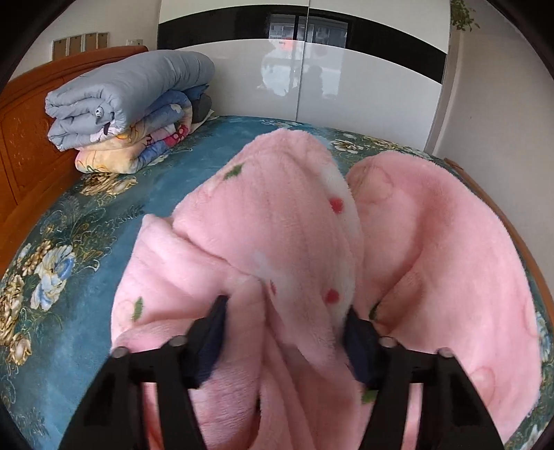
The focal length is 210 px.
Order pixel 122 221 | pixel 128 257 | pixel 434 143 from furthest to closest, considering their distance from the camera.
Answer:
pixel 434 143
pixel 122 221
pixel 128 257

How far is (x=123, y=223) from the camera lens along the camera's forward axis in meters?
0.418

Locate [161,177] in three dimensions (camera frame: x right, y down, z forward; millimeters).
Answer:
(-372, -205, 571)

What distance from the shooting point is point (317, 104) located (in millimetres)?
1192

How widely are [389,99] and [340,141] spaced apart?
71.7 cm

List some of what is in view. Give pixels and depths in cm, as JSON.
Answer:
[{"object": "teal floral bedspread", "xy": [104, 222], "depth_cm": 41.9}]

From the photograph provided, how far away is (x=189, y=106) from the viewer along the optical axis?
764mm

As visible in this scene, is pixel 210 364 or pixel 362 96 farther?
pixel 362 96

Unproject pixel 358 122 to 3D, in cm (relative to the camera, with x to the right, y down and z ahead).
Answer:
(54.7, -83.8, 123.7)

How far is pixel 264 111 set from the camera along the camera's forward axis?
1.251 meters

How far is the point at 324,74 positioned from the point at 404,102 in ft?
1.969

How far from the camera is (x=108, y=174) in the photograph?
23.23 inches

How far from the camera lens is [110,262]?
33.6 cm

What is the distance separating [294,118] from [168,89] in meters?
0.940

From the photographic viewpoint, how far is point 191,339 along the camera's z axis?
0.071 m

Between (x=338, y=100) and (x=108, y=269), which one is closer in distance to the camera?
(x=108, y=269)

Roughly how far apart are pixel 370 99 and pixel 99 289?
1.645 metres

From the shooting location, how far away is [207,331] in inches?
3.01
